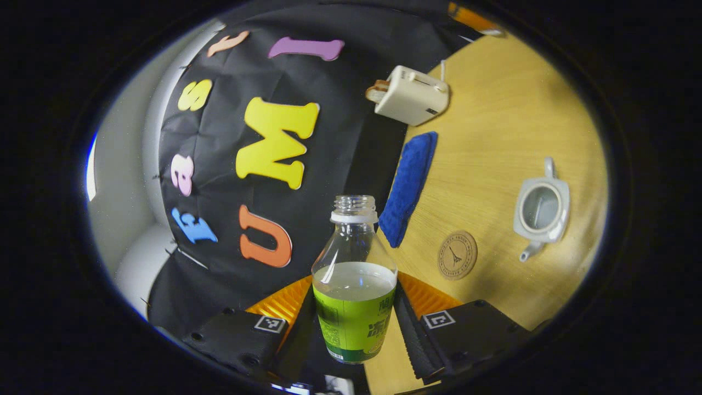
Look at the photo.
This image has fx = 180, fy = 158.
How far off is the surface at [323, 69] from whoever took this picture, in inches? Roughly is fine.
The camera is 17 inches from the surface at [323, 69].
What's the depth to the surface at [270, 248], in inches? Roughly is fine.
Close to 26 inches.
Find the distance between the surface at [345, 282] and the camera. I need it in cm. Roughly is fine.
About 9 centimetres from the camera.
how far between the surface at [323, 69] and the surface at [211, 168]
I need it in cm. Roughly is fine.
Close to 61 centimetres.
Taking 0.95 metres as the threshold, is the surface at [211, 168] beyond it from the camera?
No.
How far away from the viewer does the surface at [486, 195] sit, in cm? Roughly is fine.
Estimated at 20 centimetres.
